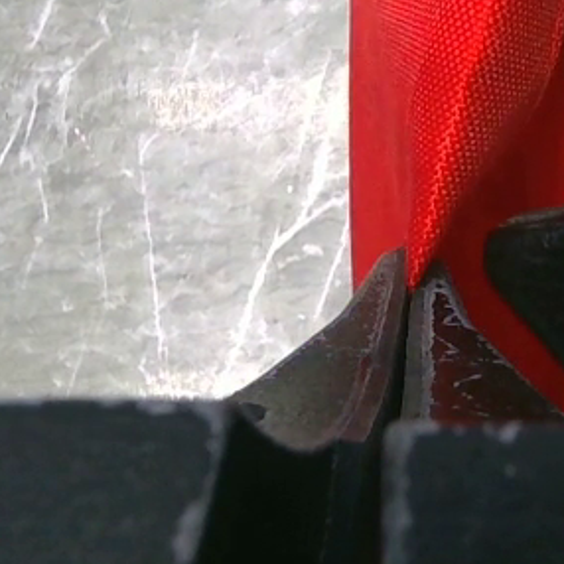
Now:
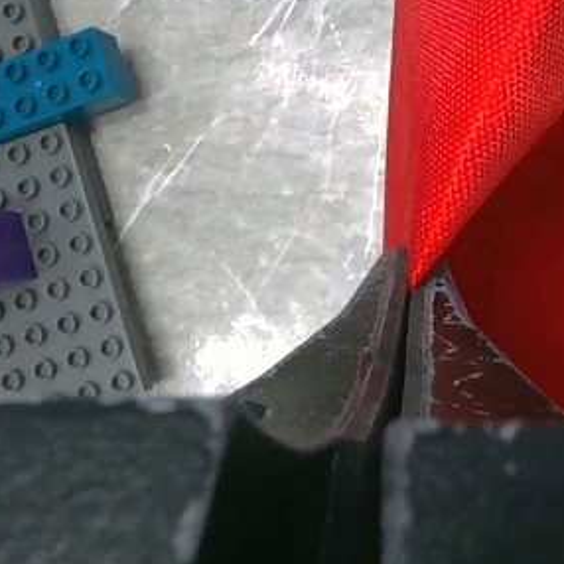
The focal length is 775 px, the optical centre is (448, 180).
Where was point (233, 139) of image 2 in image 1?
[2, 265]
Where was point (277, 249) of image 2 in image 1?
[69, 368]
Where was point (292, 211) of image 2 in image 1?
[77, 327]
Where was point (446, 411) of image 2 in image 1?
on the gripper
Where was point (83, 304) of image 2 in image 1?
out of view
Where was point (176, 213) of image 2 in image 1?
out of view
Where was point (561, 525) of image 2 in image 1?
on the gripper
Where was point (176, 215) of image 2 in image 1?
out of view
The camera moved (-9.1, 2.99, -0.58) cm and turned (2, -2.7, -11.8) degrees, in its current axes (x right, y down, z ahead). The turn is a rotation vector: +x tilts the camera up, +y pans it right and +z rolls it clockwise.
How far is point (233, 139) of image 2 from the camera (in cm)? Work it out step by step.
Same point in image 1: (2, 265)
Lens distortion: small
Corrected for the turn = (2, 265) rotated by (-2, 2.7, 11.8) degrees = (38, 202)
Parallax in x = 38 − 233 = -195 px
Pixels from centre = 38 − 448 = -410 px
Depth = (focal length × move right − pixels from centre × move ahead) ÷ parallax = (775 × (-9.1) − (-410) × (-0.58)) ÷ (-195) = (-7052.5 − 237.8) ÷ (-195) = -7290.3 ÷ (-195) = 37.4 cm
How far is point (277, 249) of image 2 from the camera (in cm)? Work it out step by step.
Same point in image 1: (69, 368)
Lens distortion: small
Corrected for the turn = (69, 368) rotated by (-2, 2.7, 11.8) degrees = (78, 315)
Parallax in x = 78 − 277 = -199 px
Pixels from centre = 78 − 448 = -370 px
Depth = (focal length × move right − pixels from centre × move ahead) ÷ parallax = (775 × (-9.1) − (-370) × (-0.58)) ÷ (-199) = (-7052.5 − 214.6) ÷ (-199) = -7267.1 ÷ (-199) = 36.5 cm
